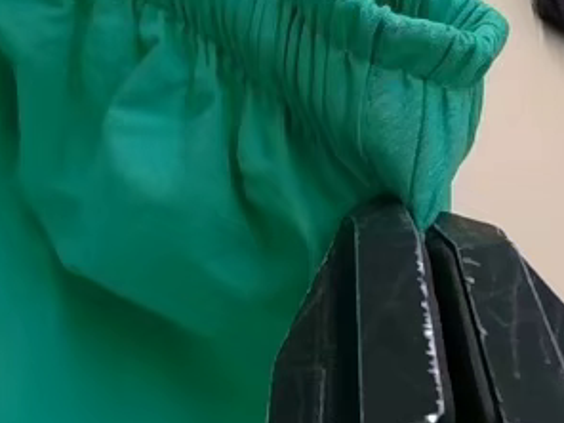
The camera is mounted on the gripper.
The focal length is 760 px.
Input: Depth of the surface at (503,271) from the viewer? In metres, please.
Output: 0.074 m
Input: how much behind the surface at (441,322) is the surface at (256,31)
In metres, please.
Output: 0.033 m
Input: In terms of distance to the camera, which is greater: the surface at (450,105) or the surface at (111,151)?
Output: the surface at (111,151)
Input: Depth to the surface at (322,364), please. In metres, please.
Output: 0.066 m
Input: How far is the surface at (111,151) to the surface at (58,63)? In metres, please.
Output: 0.022 m
